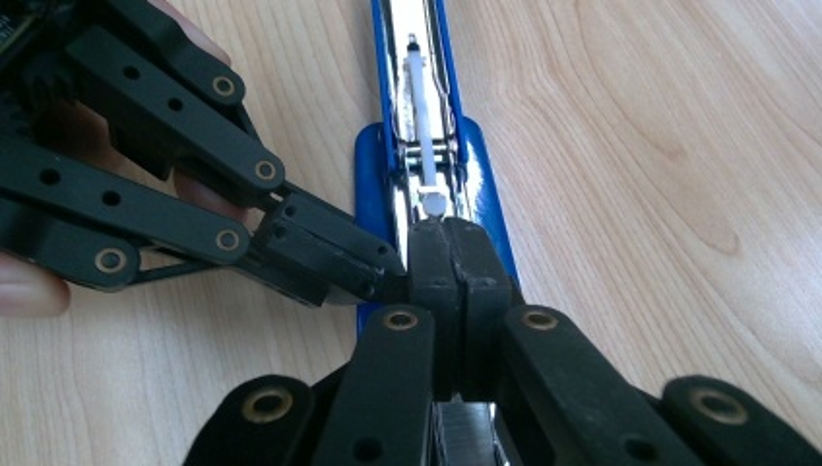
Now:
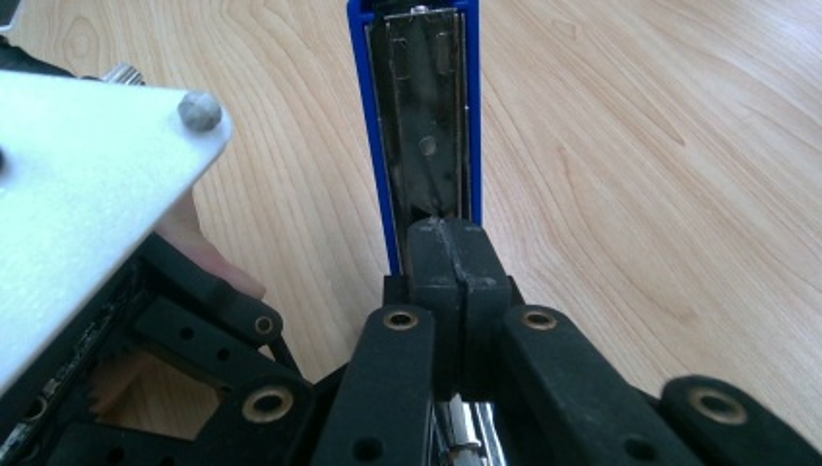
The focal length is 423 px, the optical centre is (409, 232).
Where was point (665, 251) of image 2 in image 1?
[666, 90]
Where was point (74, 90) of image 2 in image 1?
out of view
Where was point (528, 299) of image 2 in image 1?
[518, 125]
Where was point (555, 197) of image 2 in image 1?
[560, 27]
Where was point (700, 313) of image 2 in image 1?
[690, 151]
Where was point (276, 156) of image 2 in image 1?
out of view
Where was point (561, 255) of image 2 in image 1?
[558, 85]
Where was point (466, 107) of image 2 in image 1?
moved
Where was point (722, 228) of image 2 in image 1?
[729, 71]
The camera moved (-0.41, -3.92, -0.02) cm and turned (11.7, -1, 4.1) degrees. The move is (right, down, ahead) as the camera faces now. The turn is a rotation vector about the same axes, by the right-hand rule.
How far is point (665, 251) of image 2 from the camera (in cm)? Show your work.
Match in image 1: (666, 90)
Lens distortion: small
Corrected for the turn = (666, 90) rotated by (-11.7, 1, -4.1) degrees = (656, 163)
Disparity in y = 163 - 251 = -88 px
Pixels from centre = 163 - 232 = -69 px
Depth = (focal length * move down - pixels from centre * move ahead) / disparity = (423 * (-3.92) - (-69) * (-0.02)) / (-88) = (-1658.16 - 1.38) / (-88) = -1659.54 / (-88) = 18.9 cm
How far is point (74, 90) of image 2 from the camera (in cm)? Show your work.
Match in image 1: out of view, so can't triangulate
Depth by eye: about 5.2 cm
